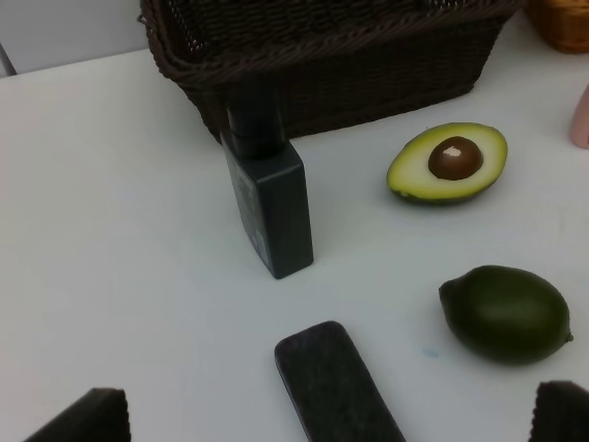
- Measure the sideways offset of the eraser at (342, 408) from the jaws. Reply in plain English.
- It's 17 millimeters right.
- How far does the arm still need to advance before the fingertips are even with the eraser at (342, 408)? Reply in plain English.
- 216 millimeters more.
